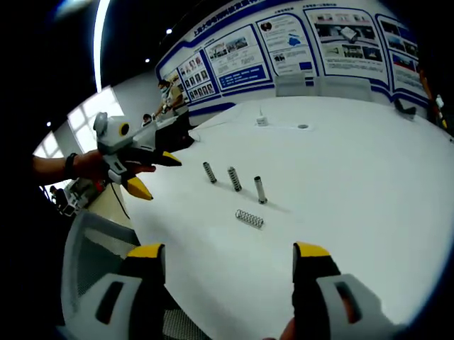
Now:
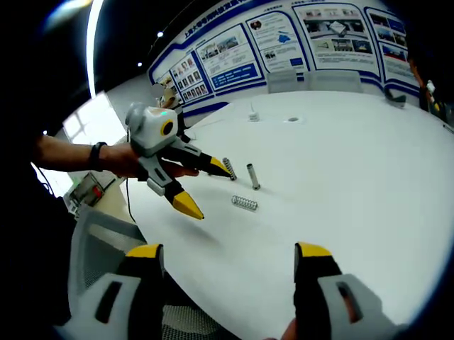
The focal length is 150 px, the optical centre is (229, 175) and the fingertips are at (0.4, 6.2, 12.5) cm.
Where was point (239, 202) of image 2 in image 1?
[243, 217]
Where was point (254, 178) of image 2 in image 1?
[261, 191]
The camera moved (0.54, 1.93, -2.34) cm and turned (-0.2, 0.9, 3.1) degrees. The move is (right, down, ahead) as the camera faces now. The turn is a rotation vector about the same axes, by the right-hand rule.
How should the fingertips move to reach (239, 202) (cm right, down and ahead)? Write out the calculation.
Match in image 1: (243, 217)
Lens distortion: small
With the camera's turn undone = (243, 217) rotated by (0.2, -0.9, -3.1) degrees = (243, 216)
Disparity in y = 216 - 202 = 14 px
Pixels from centre = 216 - 175 = 41 px
Depth = (focal length · move down - pixels from centre · move ahead) / disparity = (150 · 1.93 - 41 · (-2.34)) / 14 = (289.5 - (-95.94)) / 14 = 385.44 / 14 = 27.5 cm
Right of the camera = (x - centre x) · depth / focal length = (239 - 229) · 27.5 / 150 = 1.8 cm
Down from the camera = (y - centre y) · depth / focal length = (202 - 175) · 27.5 / 150 = 5.0 cm
Offset = (right, down, depth) - fingertips = (1.8, 5.0, 27.5) - (0.4, 6.2, 12.5) = (1.4, -1.2, 15.0) cm
Between the fingers? no
